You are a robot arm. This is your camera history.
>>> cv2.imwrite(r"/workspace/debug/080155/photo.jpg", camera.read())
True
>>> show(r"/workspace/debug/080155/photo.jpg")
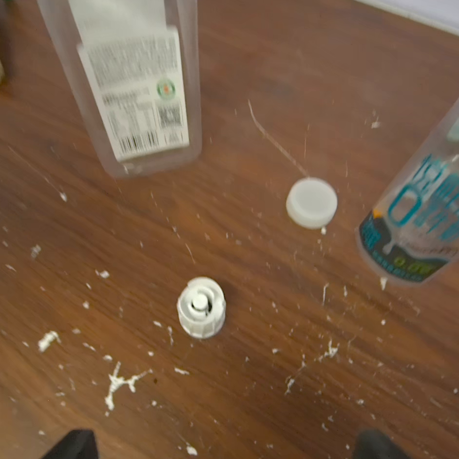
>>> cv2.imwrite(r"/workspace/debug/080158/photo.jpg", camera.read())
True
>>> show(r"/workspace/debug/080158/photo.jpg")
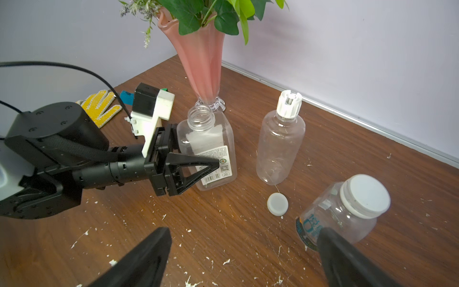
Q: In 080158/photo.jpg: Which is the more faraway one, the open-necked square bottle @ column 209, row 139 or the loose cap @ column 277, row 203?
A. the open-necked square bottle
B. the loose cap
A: B
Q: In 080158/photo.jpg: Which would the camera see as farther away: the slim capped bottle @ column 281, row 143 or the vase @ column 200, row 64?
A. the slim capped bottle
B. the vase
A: B
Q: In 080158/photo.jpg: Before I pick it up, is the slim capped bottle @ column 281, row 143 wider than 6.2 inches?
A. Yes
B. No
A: B
